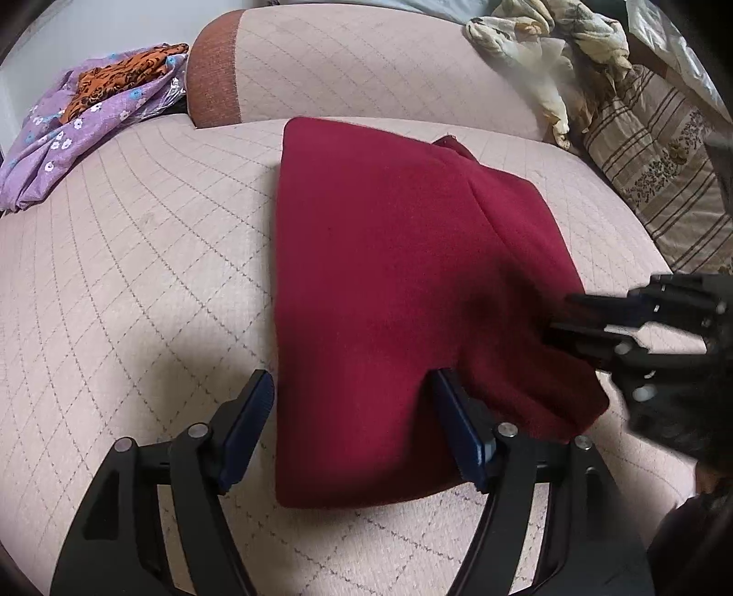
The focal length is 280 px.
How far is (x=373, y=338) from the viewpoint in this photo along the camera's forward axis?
116 mm

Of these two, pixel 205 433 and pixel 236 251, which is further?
pixel 236 251

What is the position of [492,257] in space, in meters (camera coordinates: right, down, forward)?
(0.075, -0.023, 0.139)

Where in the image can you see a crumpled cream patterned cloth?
(541, 55)

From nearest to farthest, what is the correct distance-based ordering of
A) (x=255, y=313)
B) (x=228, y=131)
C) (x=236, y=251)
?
(x=255, y=313) < (x=236, y=251) < (x=228, y=131)

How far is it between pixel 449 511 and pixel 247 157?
34.6cm

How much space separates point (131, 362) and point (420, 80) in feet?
1.715

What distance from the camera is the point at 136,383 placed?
12.3 cm

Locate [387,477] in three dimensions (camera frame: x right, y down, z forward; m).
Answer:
(0.014, 0.070, 0.095)

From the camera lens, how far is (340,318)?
0.391 ft

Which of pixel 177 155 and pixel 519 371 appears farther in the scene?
pixel 177 155

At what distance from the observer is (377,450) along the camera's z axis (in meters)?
0.098

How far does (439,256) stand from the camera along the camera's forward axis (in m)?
0.136

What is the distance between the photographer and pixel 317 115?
380 mm

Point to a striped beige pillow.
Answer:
(664, 184)

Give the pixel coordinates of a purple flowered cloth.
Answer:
(69, 133)

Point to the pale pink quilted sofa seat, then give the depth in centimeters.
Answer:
(138, 257), 17.6 centimeters

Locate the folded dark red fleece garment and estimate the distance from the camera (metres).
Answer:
(390,284), 0.127 metres

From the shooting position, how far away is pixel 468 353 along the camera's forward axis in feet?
0.385

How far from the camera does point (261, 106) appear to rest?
13.74 inches

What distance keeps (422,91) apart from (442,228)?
0.392m

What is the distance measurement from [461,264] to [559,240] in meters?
0.097
